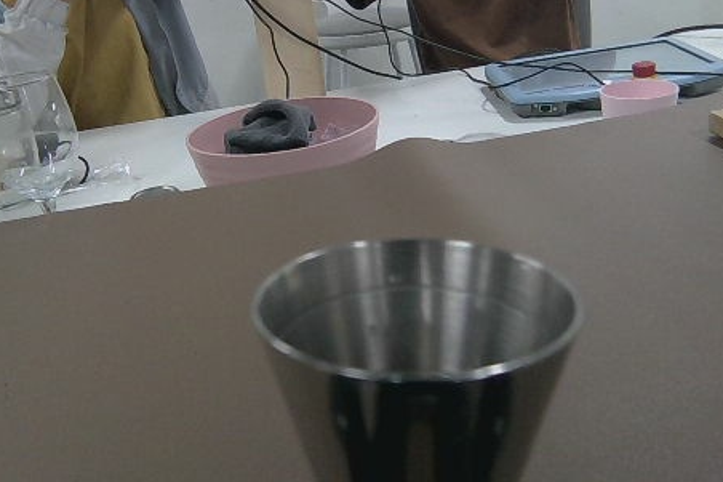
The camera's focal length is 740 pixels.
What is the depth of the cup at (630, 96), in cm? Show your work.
True size ≈ 8.3 cm
Endpoints: (600, 101), (679, 90)
Size in pixels = √((679 − 600)² + (101 − 90)²) = 80 px
Distance from the camera = focal length × true size ÷ size in pixels = 740 × 8.3 ÷ 80 = 76.8 cm
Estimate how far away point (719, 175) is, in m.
0.48
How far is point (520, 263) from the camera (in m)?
0.23
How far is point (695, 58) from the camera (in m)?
1.05
